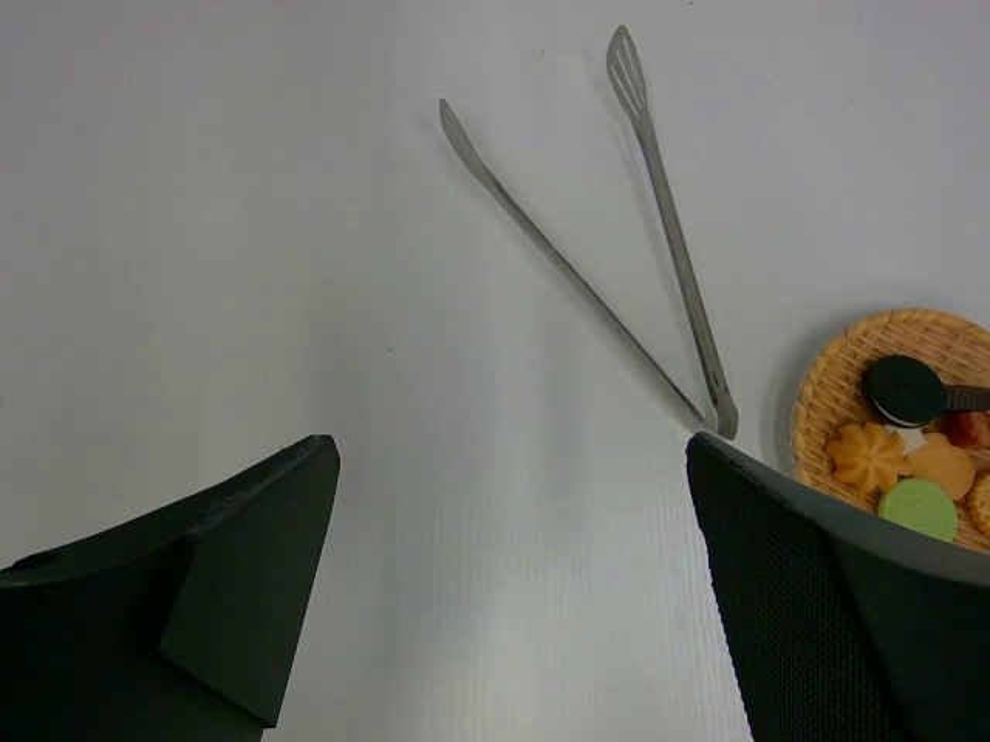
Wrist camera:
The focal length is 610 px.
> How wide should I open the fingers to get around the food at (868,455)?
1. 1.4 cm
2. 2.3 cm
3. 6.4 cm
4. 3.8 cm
4. 3.8 cm
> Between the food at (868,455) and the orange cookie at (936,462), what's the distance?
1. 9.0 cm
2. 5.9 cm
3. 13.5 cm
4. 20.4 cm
2. 5.9 cm
